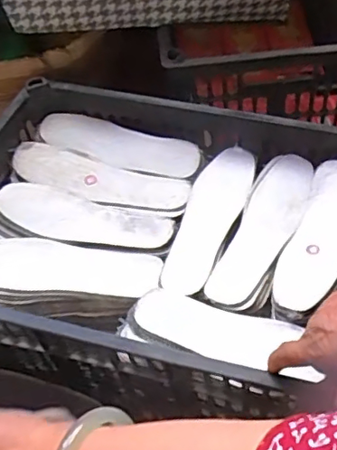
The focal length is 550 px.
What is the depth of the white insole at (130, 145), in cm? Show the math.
Opposite edges: (39, 125), (199, 166)
Real size ≈ 22.3 cm
Size in pixels = √((199 - 39)² + (166 - 125)²) = 165 px
Distance from the camera = focal length × real size / size in pixels = 550 × 22.3 / 165 = 74.3 cm
